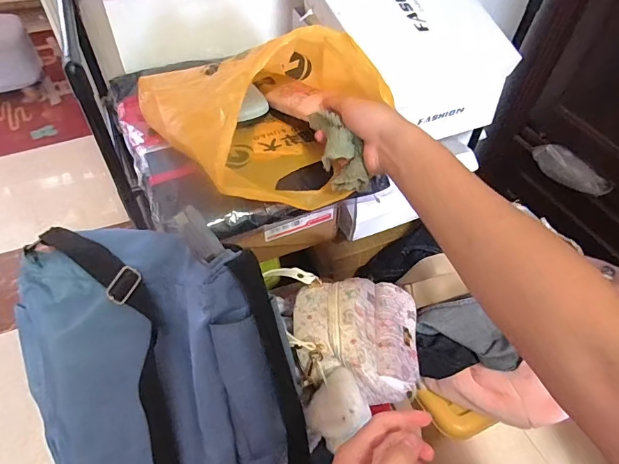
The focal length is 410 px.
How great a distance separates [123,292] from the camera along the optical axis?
42.5cm

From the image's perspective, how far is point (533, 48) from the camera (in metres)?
0.91

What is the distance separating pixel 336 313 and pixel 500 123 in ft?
2.62

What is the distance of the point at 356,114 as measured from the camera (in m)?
0.41

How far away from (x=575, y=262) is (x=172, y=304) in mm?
362

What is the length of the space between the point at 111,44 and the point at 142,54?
0.157 ft

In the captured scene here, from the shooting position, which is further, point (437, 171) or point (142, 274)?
point (142, 274)

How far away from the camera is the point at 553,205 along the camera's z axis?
99.1 centimetres

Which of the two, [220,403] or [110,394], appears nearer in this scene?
[220,403]

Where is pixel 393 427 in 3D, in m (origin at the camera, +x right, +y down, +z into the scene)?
(0.071, 0.167, 0.347)

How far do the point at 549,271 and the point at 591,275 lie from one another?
25 mm

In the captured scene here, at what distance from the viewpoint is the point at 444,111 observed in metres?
0.56

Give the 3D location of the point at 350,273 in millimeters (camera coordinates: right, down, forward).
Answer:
(78, 78, 764)

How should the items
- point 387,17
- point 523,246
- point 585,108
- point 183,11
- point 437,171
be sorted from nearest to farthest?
point 523,246 < point 437,171 < point 387,17 < point 183,11 < point 585,108

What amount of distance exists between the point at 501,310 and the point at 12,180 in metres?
1.59

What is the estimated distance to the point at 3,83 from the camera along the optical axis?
1.63 m

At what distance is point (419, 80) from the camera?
0.55 metres

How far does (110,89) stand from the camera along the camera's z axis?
64.4 cm

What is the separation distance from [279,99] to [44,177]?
4.178ft

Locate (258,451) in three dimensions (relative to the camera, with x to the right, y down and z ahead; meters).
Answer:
(-0.049, 0.210, 0.388)

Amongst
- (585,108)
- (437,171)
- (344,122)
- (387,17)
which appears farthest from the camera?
(585,108)

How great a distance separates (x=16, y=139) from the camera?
147.7cm

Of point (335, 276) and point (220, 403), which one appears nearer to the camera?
point (220, 403)
